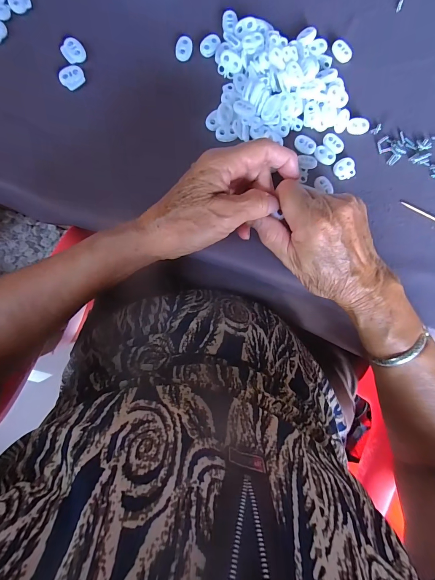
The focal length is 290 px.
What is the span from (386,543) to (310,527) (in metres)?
0.063

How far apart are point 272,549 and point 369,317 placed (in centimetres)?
18.0

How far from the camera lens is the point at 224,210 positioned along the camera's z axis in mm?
208

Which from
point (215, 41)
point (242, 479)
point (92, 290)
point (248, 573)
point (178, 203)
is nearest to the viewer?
point (248, 573)

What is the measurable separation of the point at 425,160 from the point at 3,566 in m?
0.439

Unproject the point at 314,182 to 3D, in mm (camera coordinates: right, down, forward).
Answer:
(98, -109, 295)

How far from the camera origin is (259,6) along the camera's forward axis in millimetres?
305

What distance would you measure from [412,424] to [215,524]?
8.76 inches

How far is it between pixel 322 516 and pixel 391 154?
0.328 meters

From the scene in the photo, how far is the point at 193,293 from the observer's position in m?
0.332

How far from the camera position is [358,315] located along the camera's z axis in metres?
0.254

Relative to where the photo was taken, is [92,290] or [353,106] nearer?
[92,290]

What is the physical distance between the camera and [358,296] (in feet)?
0.812

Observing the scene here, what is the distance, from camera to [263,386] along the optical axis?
250mm

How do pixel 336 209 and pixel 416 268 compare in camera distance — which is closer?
pixel 336 209

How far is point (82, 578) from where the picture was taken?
11.5 centimetres

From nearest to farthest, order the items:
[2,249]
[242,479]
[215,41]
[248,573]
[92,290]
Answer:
[248,573] < [242,479] < [92,290] < [215,41] < [2,249]

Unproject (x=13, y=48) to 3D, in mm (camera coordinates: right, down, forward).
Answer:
(-192, -227, 274)

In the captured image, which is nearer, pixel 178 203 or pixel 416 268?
pixel 178 203

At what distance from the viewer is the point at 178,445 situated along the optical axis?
0.174m

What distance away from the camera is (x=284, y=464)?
0.195 metres

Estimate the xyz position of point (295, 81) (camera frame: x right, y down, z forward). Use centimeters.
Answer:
(7.6, -20.2, 28.2)

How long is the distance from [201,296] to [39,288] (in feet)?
0.512
